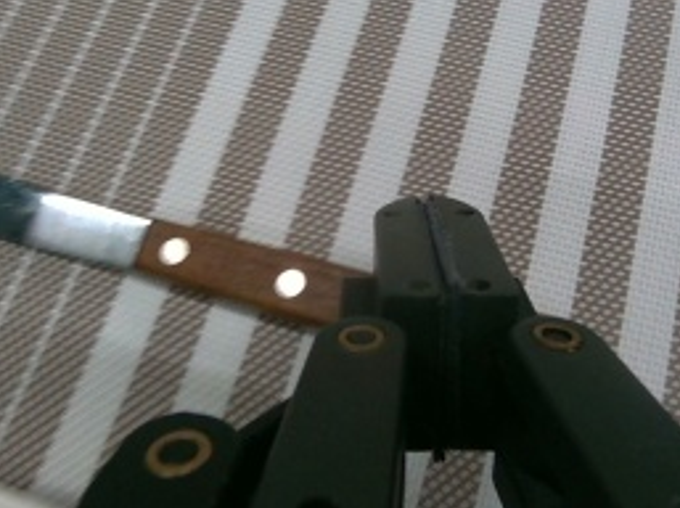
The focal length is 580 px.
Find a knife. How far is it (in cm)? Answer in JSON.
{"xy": [271, 279], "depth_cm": 12.4}
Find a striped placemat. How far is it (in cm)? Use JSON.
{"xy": [244, 67], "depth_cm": 15.2}
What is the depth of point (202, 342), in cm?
13.0
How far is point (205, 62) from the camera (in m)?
0.153
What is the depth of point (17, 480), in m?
0.123
